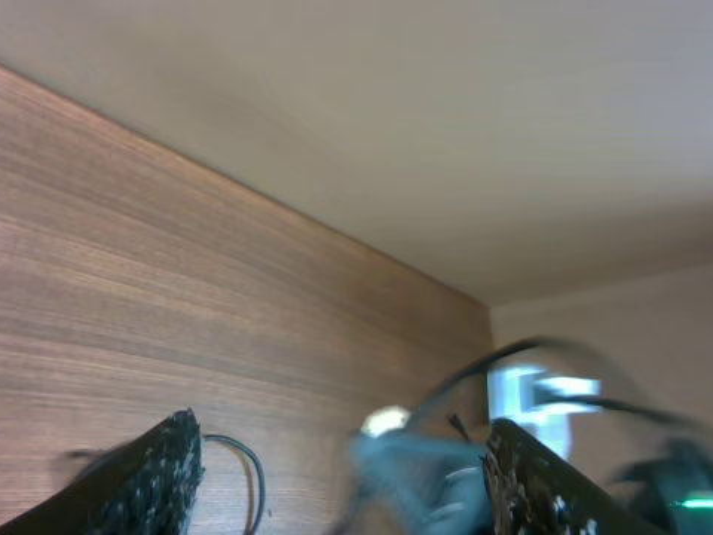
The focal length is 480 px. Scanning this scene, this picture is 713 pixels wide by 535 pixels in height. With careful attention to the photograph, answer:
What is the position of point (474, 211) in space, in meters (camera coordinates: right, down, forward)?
(0.164, -0.078, 0.674)

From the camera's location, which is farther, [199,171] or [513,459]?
[199,171]

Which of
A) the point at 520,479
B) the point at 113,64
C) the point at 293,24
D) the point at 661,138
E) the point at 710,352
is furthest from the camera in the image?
the point at 710,352

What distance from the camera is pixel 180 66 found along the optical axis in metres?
0.435

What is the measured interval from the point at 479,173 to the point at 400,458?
1.328 feet

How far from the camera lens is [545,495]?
0.070 m

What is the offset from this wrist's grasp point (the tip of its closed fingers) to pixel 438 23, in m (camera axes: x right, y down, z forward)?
(0.070, -0.235, 0.301)

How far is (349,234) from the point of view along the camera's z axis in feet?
2.405

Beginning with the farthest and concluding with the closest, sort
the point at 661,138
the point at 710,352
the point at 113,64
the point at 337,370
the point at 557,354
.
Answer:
1. the point at 557,354
2. the point at 710,352
3. the point at 337,370
4. the point at 661,138
5. the point at 113,64

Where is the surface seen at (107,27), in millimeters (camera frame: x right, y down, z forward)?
(-208, -200, 397)

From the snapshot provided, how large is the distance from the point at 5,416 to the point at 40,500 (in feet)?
0.230

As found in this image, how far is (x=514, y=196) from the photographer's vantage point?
0.641 m

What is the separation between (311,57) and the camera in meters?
0.428

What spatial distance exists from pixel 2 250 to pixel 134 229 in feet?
0.383

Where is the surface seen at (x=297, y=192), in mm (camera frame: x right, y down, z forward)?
(-77, -98, 629)

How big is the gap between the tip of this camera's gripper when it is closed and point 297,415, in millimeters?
508

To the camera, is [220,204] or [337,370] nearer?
[220,204]

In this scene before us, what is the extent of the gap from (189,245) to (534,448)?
0.498 metres

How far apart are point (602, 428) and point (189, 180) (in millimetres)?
781

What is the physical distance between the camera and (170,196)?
52.3 centimetres

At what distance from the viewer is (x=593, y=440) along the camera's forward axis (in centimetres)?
83.9

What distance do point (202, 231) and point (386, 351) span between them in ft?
1.116

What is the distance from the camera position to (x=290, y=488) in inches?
21.28

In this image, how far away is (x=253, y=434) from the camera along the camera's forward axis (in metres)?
0.524

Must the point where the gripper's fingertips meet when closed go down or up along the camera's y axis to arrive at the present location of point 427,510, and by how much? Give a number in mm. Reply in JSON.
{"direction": "down", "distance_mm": 101}

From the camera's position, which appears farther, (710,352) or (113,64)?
(710,352)

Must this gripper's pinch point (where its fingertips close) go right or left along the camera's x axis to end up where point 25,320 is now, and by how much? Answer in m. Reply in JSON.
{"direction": "left", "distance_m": 0.270}
